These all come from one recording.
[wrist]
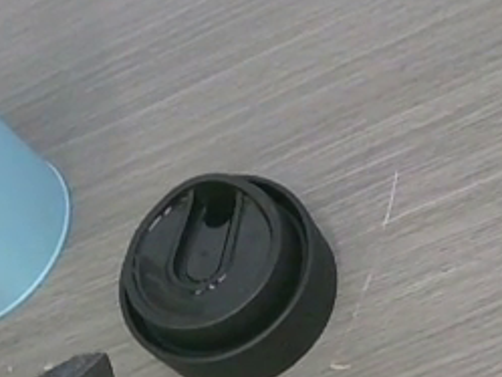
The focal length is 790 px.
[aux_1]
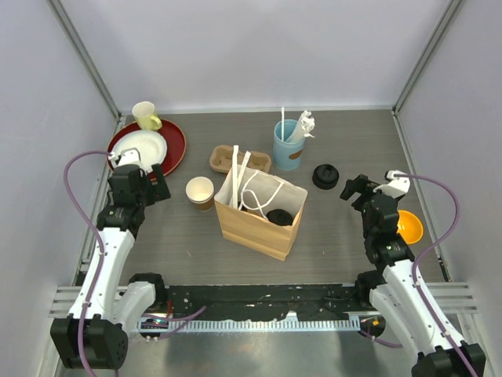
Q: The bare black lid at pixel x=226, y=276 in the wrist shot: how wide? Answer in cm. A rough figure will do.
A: about 9 centimetres
